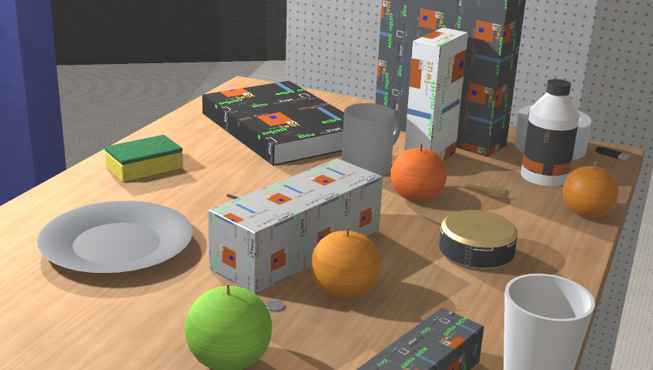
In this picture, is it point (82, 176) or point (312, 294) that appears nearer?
point (312, 294)

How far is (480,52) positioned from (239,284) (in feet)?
1.67

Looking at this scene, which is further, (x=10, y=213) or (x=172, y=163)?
(x=172, y=163)

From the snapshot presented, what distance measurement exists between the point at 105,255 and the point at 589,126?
70.2 cm

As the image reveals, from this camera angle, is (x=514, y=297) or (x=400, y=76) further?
(x=400, y=76)

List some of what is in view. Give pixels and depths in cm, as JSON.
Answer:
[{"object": "plate", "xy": [115, 237], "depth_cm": 100.1}, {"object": "box", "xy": [290, 223], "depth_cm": 91.6}]

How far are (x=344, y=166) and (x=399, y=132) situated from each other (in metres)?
0.23

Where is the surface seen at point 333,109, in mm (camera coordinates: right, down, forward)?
(11, -112, 1324)

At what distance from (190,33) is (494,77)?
2655mm

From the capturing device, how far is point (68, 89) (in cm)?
339.1

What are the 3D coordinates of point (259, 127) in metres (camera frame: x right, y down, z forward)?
(-0.094, -0.081, 1.247)

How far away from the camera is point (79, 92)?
11.013ft

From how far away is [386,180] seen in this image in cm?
117.6

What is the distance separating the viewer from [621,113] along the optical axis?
59.74 inches

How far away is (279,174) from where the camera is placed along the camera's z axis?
1181 millimetres

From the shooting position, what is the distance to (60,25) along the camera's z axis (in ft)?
11.75

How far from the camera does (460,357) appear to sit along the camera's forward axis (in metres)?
0.78

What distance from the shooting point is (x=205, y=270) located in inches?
37.36
